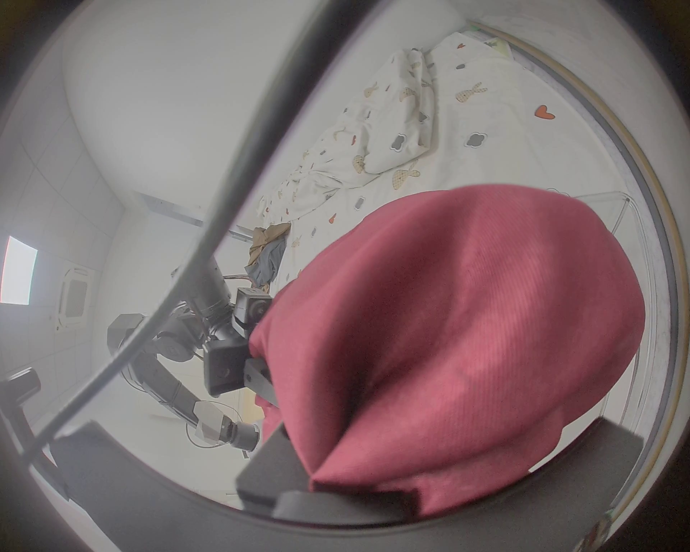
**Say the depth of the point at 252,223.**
221.0 cm

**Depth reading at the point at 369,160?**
43.6 cm

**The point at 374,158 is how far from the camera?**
41.9 cm

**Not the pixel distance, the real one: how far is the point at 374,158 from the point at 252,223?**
222.6 cm

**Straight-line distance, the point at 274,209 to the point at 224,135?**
66.0 cm

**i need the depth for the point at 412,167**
37.3 cm

